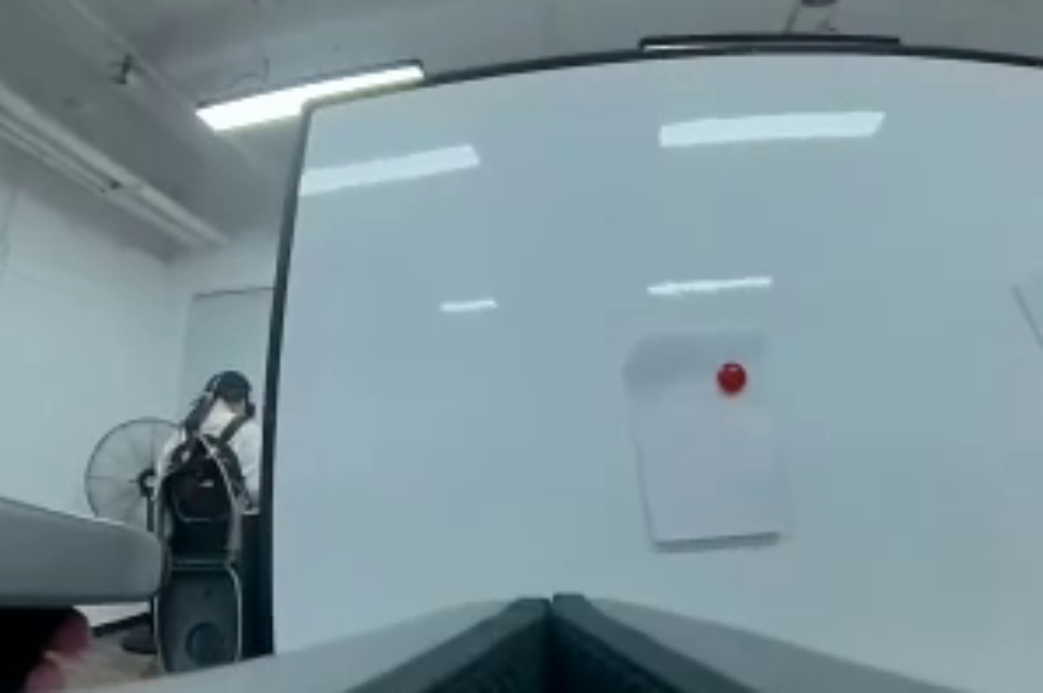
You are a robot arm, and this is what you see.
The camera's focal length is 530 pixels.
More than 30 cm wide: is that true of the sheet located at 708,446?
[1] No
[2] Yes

[1] No

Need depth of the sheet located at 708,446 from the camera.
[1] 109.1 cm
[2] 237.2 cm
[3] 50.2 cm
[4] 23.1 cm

[3] 50.2 cm

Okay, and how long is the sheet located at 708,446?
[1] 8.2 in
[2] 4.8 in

[1] 8.2 in

